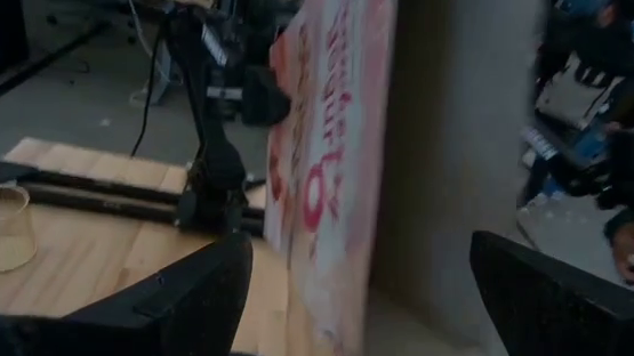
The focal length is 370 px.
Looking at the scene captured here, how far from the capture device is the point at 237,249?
3.59 inches

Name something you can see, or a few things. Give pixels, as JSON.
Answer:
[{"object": "box", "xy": [328, 172]}]

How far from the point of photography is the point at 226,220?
2.407 ft

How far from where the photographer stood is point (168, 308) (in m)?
0.062

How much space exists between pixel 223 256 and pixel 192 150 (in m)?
2.385

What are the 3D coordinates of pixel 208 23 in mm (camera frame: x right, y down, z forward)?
(-168, -241, 588)

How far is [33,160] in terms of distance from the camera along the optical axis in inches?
29.49

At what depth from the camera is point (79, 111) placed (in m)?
2.328

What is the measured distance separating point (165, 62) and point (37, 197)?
94.94 inches

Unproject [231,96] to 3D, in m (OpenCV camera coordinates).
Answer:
(-0.086, -0.083, 0.382)

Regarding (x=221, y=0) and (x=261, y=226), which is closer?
(x=261, y=226)

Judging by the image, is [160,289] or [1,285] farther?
[1,285]

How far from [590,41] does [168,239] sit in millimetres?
3078

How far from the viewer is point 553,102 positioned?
101.83 inches

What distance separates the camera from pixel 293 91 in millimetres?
308

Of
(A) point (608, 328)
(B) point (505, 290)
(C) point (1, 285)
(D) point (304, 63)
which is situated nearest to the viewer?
(A) point (608, 328)

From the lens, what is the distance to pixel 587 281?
2.80 inches

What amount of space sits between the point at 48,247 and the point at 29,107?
82.20 inches
